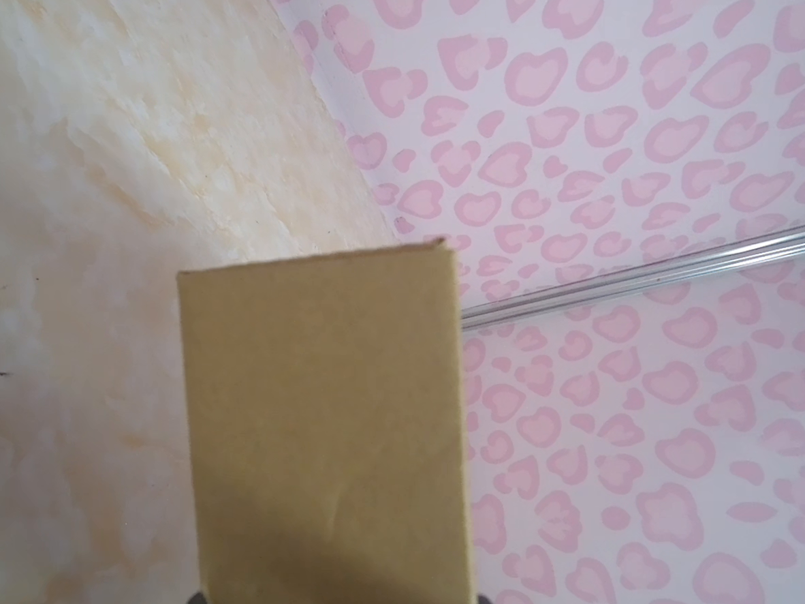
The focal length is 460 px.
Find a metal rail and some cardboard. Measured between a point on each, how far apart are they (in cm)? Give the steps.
Metal rail: pixel (588, 293), depth ≈ 85.0 cm
Cardboard: pixel (320, 344), depth ≈ 7.8 cm
Offset across the image ≈ 47.9 cm
Depth offset = 85.0 - 7.8 = 77.2 cm
Distance = √(offset across the image² + depth offset²) = √(47.9² + 77.2²) = 90.9 cm
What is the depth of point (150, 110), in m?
0.306
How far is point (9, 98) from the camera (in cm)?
22.3
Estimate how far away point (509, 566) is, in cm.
73.5
